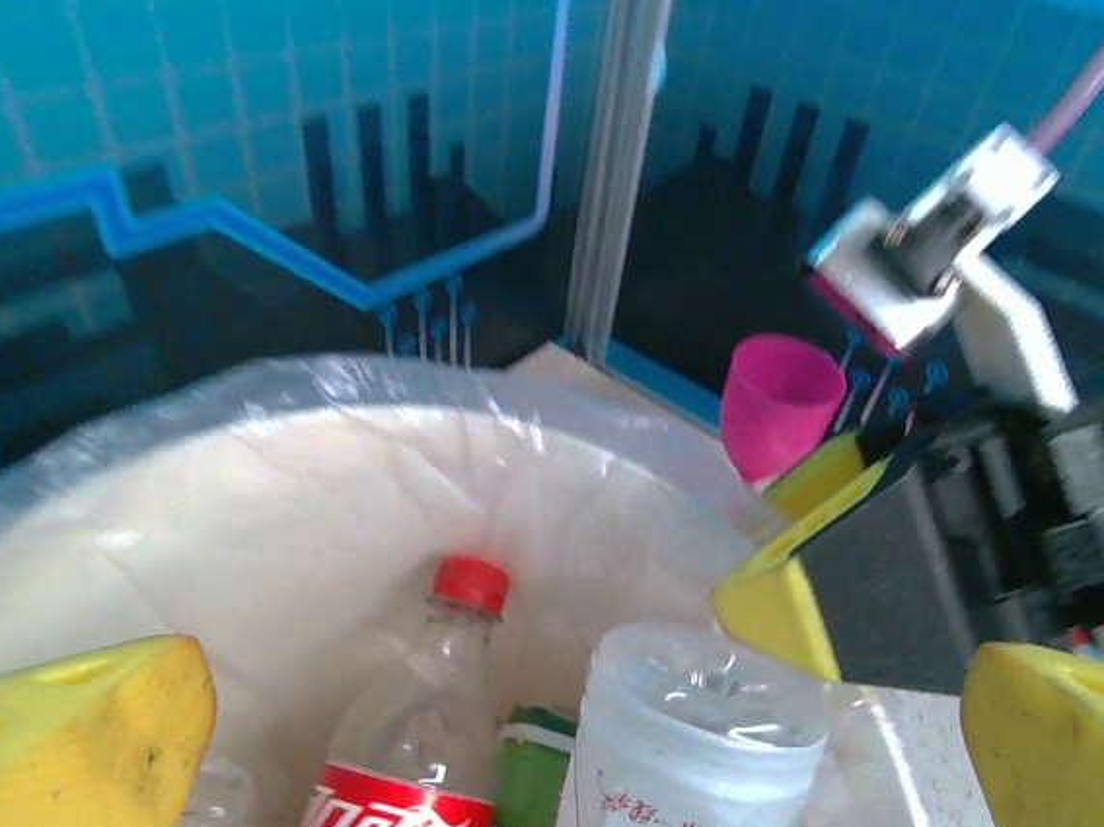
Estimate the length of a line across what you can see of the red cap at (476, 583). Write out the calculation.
True size ≈ 2.9 cm
Endpoints: (436, 571), (507, 592)
Apparent size = √((507 − 436)² + (592 − 571)²) = 74 px
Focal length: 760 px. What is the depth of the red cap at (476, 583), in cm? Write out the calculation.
Depth = focal length × true size / apparent size = 760 × 2.9 / 74 = 29.8 cm
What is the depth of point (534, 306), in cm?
77.5
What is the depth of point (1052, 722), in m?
0.08
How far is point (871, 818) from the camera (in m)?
0.19
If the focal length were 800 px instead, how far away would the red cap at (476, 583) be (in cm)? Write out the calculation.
Depth = focal length × true size / apparent size = 800 × 2.9 / 74 = 31.4 cm
